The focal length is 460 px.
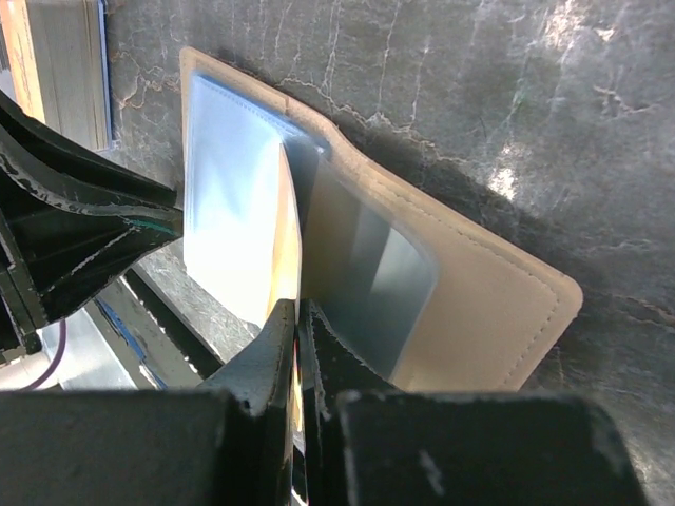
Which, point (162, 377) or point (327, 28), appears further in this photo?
point (162, 377)

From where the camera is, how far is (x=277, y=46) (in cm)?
14.3

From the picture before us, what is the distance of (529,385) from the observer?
116 millimetres

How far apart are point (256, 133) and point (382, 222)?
2.22 inches

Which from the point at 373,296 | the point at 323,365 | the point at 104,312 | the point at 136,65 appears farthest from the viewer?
the point at 104,312

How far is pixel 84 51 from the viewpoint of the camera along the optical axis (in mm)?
227

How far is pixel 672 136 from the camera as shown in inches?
3.22

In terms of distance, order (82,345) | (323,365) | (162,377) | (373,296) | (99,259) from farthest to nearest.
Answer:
(82,345) > (162,377) > (99,259) > (373,296) > (323,365)

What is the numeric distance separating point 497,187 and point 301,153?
6.2cm

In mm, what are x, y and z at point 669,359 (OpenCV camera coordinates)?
(64, 21, 93)

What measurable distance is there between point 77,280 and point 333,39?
147 mm

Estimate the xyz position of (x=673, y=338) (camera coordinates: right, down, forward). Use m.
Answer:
(0.064, 0.016, 0.091)

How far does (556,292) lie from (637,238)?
0.063 ft

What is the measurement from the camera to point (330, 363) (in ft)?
0.29

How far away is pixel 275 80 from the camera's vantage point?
14.9cm

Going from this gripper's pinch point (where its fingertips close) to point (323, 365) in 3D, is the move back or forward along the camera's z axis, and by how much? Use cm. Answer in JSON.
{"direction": "back", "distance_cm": 6.0}

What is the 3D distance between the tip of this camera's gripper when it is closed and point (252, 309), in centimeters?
4.6

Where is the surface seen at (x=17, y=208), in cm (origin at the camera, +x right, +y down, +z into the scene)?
(-10.7, -1.5, 14.3)

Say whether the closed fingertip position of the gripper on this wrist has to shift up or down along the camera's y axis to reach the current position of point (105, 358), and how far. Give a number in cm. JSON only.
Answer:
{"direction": "down", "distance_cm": 9.5}

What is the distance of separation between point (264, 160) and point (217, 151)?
27 mm

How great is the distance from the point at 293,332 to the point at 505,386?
0.180 feet

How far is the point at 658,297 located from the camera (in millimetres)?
91

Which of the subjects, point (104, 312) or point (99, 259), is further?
point (104, 312)

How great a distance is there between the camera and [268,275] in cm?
17.2

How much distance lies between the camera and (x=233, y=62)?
0.530ft

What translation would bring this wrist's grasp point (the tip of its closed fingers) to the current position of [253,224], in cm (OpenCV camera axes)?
(-1.9, -2.9, 2.0)

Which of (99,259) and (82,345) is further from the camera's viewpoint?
(82,345)
